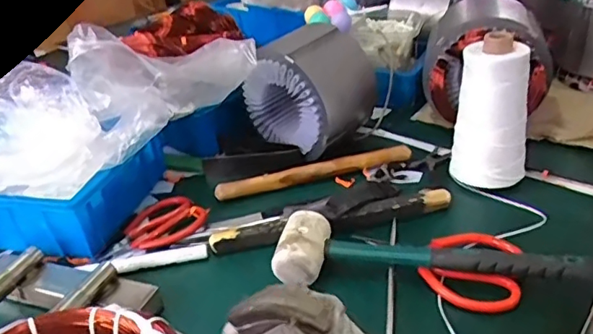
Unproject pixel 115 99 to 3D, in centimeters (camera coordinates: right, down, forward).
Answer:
(-19.6, -7.3, 59.0)

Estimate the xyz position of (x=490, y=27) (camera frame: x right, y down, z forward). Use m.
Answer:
(0.230, -0.165, 0.649)

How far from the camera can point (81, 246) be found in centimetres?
58.1

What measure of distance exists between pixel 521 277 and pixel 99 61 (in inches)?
18.35

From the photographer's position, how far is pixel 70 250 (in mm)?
587

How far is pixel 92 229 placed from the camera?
578 mm

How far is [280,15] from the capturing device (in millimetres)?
973

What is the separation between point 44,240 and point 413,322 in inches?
15.37

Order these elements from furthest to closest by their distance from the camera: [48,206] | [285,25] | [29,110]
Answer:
[285,25] > [29,110] > [48,206]

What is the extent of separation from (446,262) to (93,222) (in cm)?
36.2

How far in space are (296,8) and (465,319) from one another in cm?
62.4

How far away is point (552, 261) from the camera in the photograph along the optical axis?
477 mm

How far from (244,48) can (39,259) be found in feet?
1.03

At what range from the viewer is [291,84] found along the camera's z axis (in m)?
0.64

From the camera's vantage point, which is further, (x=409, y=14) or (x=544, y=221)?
(x=409, y=14)

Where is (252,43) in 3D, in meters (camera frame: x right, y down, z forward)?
(-0.051, -0.143, 0.633)

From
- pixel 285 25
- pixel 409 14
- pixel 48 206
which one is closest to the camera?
pixel 48 206

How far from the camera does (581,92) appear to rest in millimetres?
807

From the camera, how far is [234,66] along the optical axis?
619 millimetres

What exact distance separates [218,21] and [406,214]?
400 mm

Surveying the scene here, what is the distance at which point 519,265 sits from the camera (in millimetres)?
486

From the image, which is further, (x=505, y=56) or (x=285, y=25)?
(x=285, y=25)
